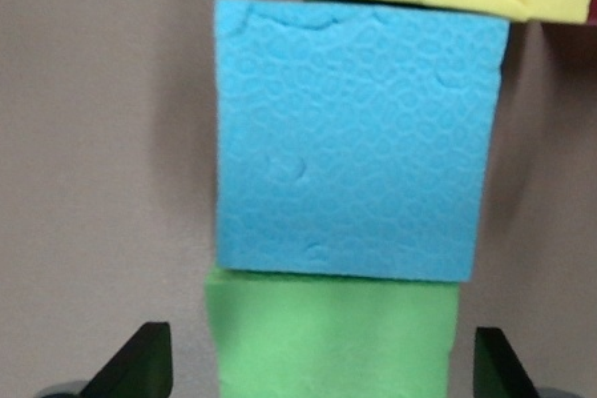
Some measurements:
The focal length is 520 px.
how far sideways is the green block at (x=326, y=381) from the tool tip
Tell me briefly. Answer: Approximately 0.3cm right.
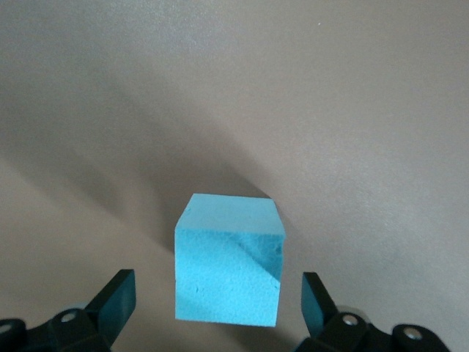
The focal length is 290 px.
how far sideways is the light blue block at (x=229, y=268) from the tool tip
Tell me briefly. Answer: Approximately 0.6cm right.
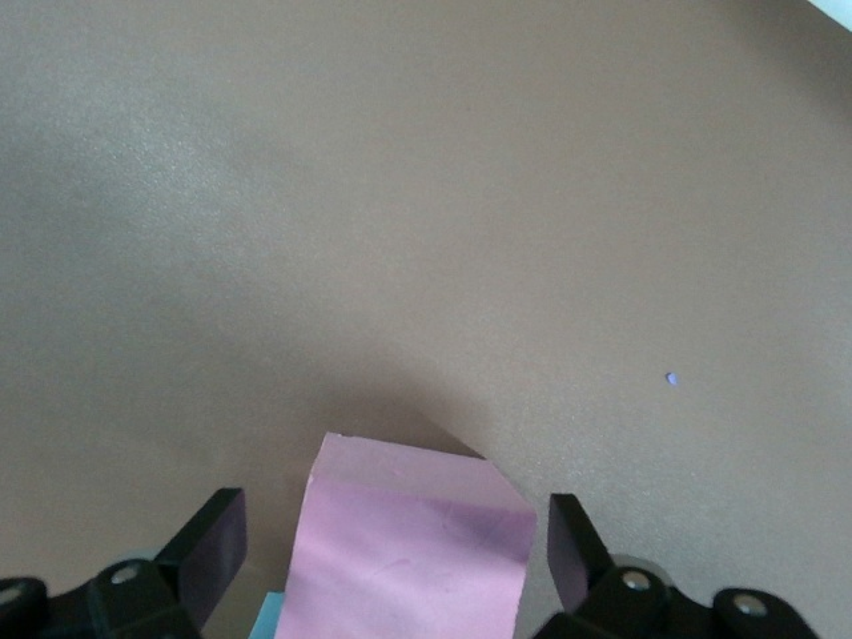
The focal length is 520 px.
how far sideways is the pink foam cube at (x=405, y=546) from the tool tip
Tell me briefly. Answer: Approximately 0.4cm right.
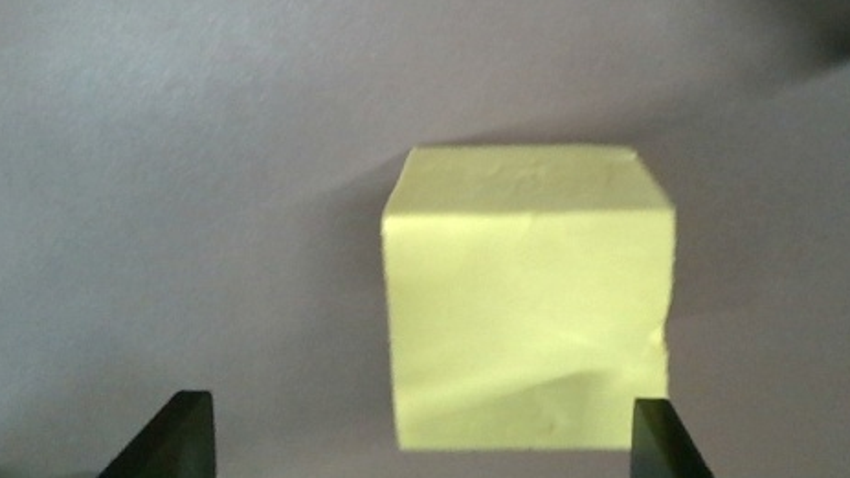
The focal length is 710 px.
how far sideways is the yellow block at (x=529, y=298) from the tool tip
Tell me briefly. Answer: Approximately 2.4cm right.
